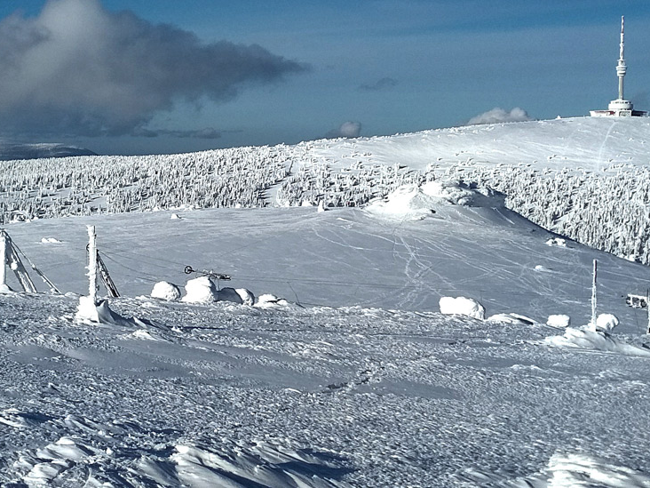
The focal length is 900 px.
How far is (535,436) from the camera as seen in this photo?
7.68m

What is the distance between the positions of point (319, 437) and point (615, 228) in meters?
46.9

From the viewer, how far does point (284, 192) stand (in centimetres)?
5289

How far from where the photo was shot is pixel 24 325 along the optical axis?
988cm

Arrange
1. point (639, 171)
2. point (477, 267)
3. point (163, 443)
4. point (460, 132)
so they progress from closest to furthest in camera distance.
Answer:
point (163, 443) < point (477, 267) < point (639, 171) < point (460, 132)

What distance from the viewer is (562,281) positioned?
3069 cm

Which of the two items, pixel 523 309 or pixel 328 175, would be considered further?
pixel 328 175

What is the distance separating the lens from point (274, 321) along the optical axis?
44.8 feet

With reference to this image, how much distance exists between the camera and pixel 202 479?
17.2 feet

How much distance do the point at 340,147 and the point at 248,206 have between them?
3338 centimetres

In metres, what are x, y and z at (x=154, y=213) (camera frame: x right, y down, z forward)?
(-7.47, -1.33, 39.10)

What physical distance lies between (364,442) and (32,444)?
2.51m

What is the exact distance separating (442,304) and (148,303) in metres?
8.07

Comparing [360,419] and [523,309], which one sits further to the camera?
[523,309]

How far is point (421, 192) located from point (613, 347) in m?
25.9

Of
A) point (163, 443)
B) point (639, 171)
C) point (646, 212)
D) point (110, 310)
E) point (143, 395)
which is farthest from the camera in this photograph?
point (639, 171)

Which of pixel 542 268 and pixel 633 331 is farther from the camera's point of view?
pixel 542 268

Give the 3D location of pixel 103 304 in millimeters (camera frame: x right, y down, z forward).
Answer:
(-2898, 794, 11564)

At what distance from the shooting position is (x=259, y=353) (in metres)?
10.2

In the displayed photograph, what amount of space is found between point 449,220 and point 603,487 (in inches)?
1263

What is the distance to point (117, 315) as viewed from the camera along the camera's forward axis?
11.3 metres

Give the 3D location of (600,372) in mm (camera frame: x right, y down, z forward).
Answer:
(3217, 1527, 11310)

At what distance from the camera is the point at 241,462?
18.7 feet
